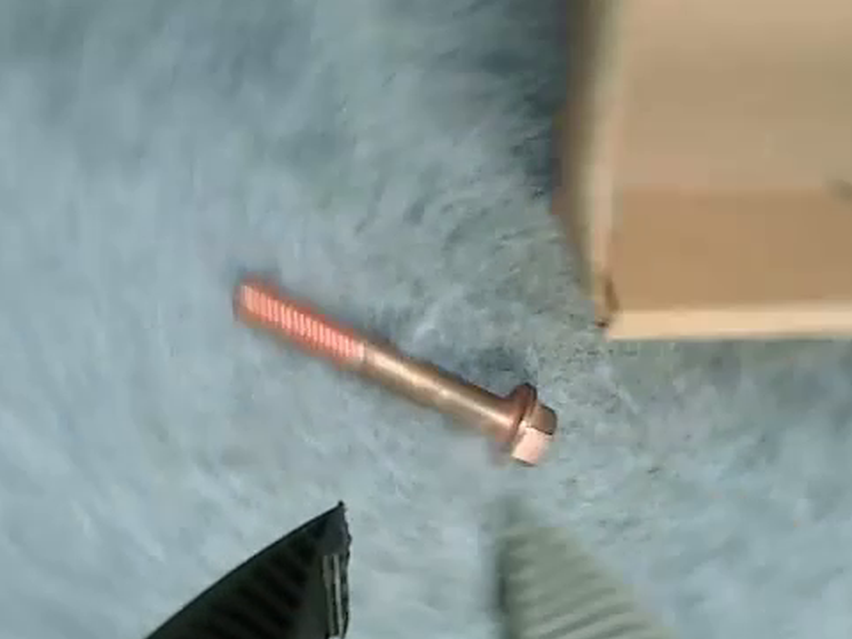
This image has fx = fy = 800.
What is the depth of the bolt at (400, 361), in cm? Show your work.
Actual size: about 8.0 cm
Edges: (242, 281), (552, 439)
Size in the image = sqrt((552 - 242)^2 + (439 - 281)^2) = 348 px
Depth = focal length * actual size / size in the image = 800 * 8.0 / 348 = 18.4 cm
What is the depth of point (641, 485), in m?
0.196
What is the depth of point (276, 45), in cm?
15.0
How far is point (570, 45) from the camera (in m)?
0.146
